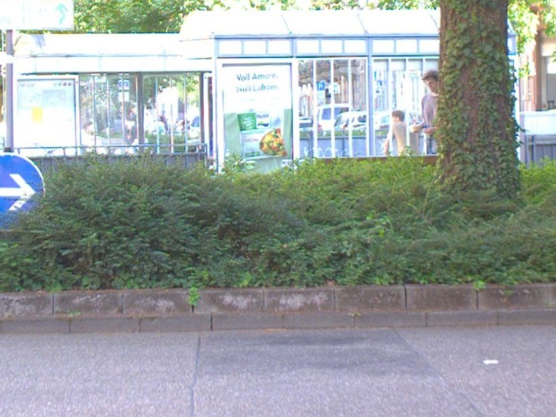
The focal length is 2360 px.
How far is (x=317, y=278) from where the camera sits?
17.3 meters

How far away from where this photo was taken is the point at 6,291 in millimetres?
17506

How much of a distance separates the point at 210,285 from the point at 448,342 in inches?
99.2

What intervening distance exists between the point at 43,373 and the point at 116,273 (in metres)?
4.02

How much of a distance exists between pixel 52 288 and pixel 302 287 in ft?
6.12

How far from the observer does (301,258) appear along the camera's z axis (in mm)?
17368

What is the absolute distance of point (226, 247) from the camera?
57.4 ft

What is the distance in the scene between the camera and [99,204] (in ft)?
57.4

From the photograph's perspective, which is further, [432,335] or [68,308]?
[68,308]

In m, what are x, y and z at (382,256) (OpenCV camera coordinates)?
(0.77, 0.35, 17.39)

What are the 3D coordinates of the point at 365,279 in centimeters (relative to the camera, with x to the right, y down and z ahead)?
(63, 51, 1708)

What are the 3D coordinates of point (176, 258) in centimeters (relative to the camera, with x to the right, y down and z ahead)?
(-74, 37, 1740)

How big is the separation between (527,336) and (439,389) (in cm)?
341

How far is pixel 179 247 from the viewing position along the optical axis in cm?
1741

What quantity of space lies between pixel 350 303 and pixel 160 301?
137 centimetres

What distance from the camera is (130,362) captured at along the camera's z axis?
1431 centimetres

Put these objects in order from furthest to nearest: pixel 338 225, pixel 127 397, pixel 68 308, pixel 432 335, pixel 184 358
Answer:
pixel 338 225 > pixel 68 308 > pixel 432 335 > pixel 184 358 > pixel 127 397

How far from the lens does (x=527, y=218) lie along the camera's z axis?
59.9 feet

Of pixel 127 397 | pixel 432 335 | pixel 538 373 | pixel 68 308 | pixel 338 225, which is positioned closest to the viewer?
pixel 127 397

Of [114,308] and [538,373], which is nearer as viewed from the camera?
[538,373]

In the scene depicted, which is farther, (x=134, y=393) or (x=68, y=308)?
(x=68, y=308)

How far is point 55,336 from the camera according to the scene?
16.5 m

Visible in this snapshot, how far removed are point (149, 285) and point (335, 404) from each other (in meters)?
5.67
